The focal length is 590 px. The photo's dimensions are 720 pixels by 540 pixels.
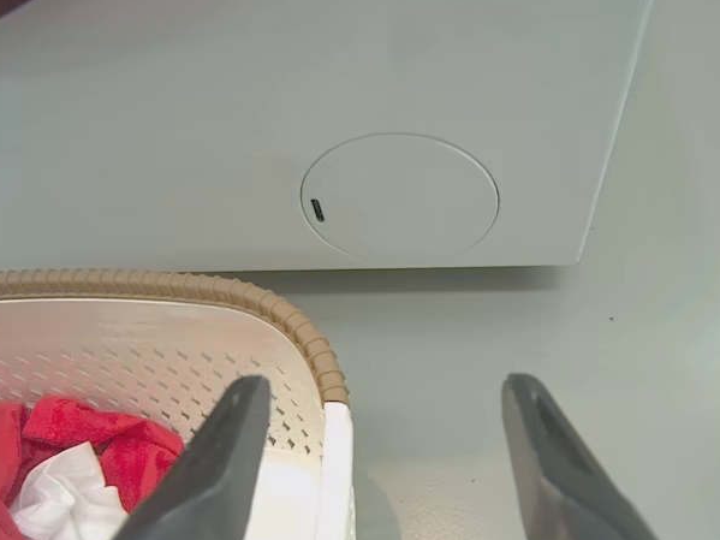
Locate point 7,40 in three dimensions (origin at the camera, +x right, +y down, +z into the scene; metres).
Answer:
(-0.149, -0.096, 0.282)

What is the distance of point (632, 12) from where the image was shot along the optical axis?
24.8 centimetres

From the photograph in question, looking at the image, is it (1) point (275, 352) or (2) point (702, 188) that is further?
(2) point (702, 188)

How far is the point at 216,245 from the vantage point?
381 millimetres

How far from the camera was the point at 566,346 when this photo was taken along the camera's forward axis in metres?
0.38

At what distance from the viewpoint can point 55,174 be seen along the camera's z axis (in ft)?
1.13

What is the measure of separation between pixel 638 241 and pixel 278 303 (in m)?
0.30

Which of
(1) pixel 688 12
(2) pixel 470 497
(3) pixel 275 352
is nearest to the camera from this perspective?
(3) pixel 275 352

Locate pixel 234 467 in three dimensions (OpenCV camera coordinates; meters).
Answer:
(-0.019, 0.030, 0.089)

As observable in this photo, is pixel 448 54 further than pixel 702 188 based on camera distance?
No

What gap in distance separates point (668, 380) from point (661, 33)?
0.36m

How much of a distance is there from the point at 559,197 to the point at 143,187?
22.7cm

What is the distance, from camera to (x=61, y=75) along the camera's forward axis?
295 mm

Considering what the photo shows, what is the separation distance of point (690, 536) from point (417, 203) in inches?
9.28

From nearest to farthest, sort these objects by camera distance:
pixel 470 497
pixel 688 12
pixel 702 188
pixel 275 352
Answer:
1. pixel 275 352
2. pixel 470 497
3. pixel 702 188
4. pixel 688 12

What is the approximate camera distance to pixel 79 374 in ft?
1.01

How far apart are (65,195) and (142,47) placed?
0.12m

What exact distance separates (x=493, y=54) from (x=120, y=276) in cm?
18.3

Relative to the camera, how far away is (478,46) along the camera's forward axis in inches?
10.44

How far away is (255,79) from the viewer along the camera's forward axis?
0.946ft

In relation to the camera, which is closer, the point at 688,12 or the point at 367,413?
the point at 367,413

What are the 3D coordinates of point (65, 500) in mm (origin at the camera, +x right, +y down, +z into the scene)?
(-140, 109, 275)

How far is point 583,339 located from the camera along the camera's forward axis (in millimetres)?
377
